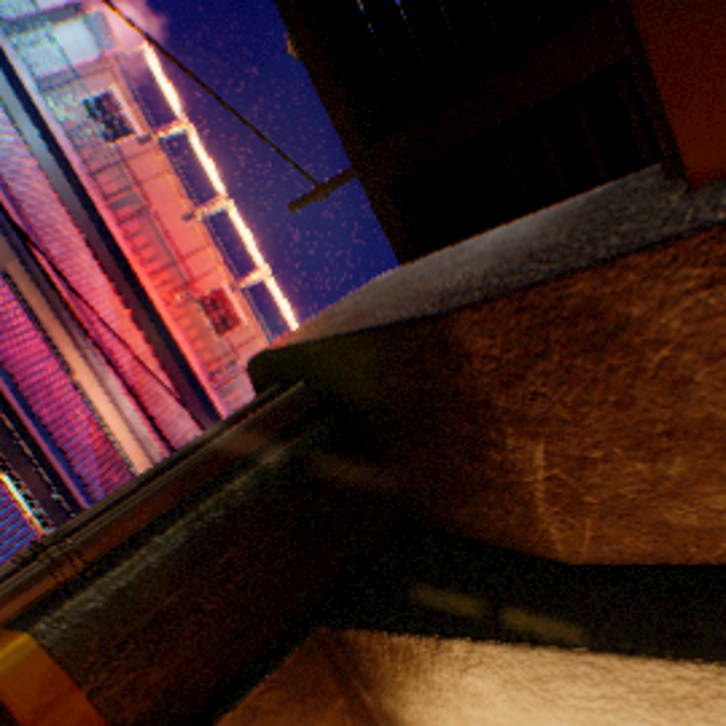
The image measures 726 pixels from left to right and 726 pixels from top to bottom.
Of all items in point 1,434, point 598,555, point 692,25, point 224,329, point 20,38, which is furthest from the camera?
point 224,329

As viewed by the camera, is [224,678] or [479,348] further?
[224,678]

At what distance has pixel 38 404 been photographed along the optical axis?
19.0 metres

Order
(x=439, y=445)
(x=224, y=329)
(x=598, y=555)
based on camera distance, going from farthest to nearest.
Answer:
(x=224, y=329) → (x=439, y=445) → (x=598, y=555)

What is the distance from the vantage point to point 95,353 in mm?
22109

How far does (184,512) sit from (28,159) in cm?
1968

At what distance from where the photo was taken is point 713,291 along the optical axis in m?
3.14

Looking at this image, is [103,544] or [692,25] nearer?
[692,25]

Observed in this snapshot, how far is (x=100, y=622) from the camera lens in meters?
4.67

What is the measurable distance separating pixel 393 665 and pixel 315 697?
56 cm

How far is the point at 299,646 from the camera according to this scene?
4.95 metres

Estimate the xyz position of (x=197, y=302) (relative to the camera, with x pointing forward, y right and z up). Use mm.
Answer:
(29524, -5337, 1663)

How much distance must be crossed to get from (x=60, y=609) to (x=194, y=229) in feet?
78.4

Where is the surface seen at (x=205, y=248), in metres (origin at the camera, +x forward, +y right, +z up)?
(27.98, -4.74, 3.17)

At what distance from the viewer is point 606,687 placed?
353 centimetres

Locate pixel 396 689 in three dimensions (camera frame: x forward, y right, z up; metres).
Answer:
(4.85, 0.20, -1.96)

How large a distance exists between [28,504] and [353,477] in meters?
16.1

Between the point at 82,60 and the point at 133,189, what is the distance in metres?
3.39

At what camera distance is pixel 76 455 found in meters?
19.3

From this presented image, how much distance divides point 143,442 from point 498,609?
2016 cm

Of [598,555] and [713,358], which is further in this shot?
[598,555]

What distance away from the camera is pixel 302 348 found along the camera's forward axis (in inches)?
232

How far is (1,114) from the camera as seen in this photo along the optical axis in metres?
22.9
